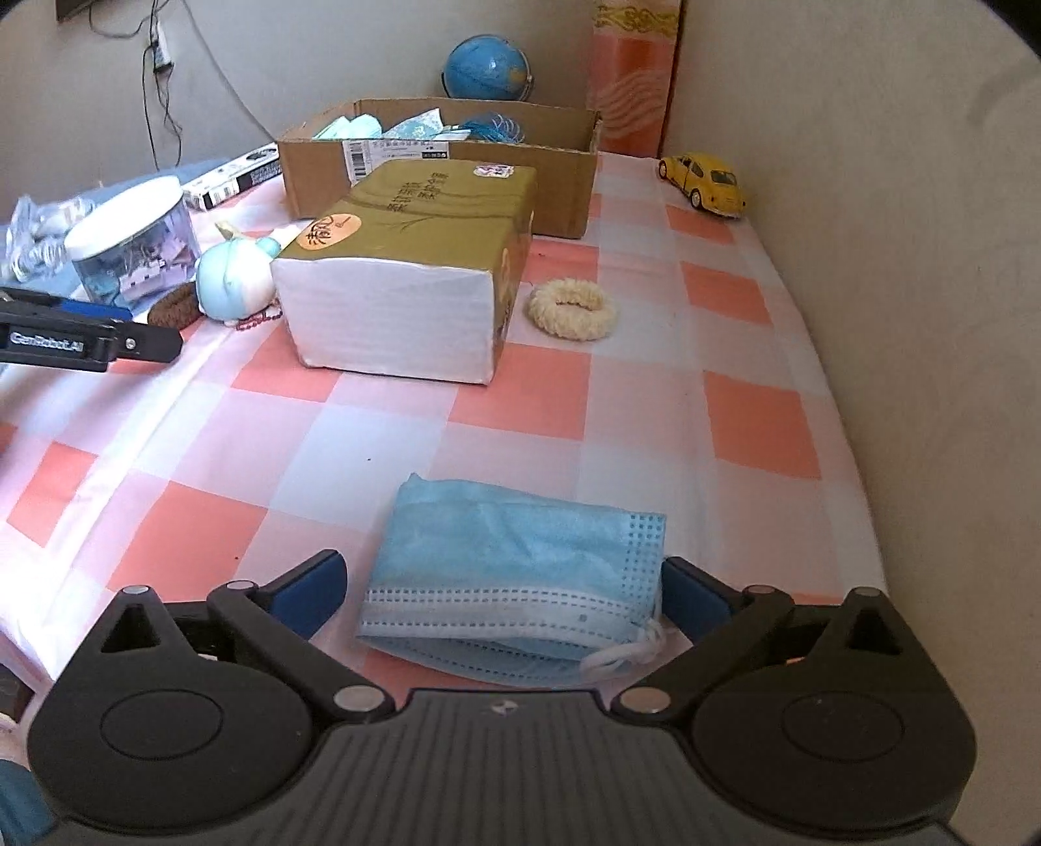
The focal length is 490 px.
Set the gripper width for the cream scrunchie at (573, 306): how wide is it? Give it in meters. 0.05 m
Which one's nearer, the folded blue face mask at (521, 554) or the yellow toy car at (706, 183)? the folded blue face mask
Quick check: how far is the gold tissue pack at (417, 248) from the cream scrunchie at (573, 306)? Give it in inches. 4 in
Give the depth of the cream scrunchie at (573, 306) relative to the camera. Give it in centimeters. 25 cm
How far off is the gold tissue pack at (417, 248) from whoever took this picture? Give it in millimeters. 174 mm
